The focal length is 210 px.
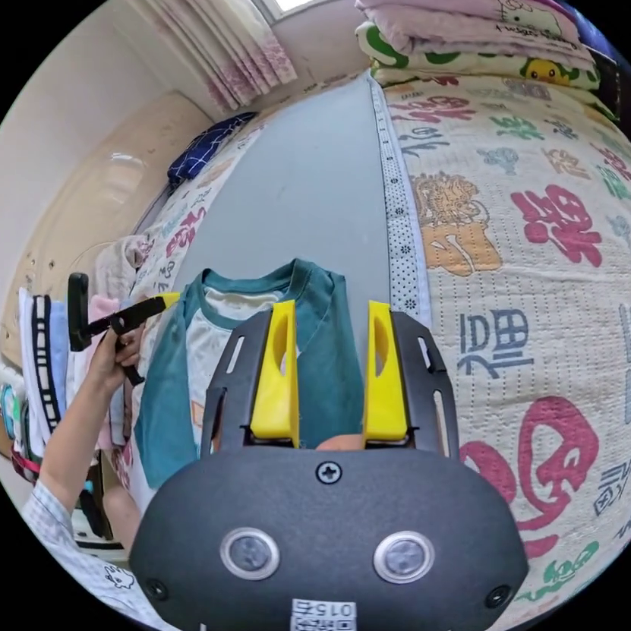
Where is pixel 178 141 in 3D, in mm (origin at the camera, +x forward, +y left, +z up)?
(1022, 986, 1193)

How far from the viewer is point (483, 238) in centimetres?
19.1

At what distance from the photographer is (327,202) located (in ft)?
1.006

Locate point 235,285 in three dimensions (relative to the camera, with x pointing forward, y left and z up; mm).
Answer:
(316, 123, 46)

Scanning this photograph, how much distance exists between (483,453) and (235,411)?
0.207 m

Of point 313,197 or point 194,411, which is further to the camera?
point 313,197

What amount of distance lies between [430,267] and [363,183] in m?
0.180

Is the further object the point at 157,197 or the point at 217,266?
the point at 157,197

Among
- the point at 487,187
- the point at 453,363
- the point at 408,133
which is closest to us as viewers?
the point at 453,363

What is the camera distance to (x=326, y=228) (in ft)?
0.935

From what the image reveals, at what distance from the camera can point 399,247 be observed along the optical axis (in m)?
0.230

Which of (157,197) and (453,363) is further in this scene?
(157,197)

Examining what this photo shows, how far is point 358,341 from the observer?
0.210 meters

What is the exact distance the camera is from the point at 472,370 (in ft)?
0.529

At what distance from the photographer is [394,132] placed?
1.057ft

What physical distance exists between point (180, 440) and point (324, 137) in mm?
685

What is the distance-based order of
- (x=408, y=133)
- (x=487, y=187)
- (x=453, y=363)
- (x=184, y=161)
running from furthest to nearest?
(x=184, y=161), (x=408, y=133), (x=487, y=187), (x=453, y=363)

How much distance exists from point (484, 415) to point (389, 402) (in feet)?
0.522

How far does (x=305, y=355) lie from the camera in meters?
0.216

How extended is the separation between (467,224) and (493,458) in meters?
0.254

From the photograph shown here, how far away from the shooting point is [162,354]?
0.352 m

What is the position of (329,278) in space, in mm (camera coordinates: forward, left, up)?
(237, -16, 42)

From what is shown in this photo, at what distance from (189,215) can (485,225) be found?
81.2 cm
